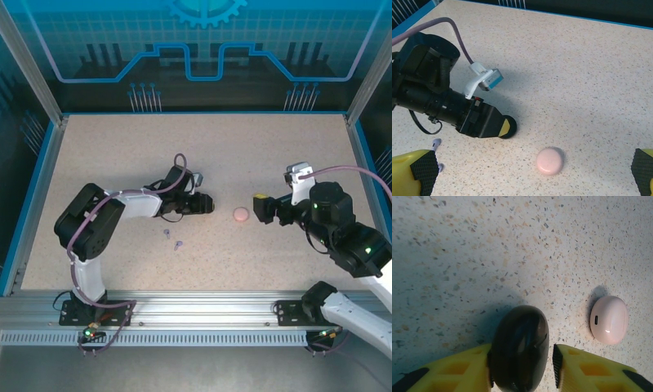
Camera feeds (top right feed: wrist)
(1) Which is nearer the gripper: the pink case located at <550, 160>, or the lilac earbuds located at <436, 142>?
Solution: the pink case
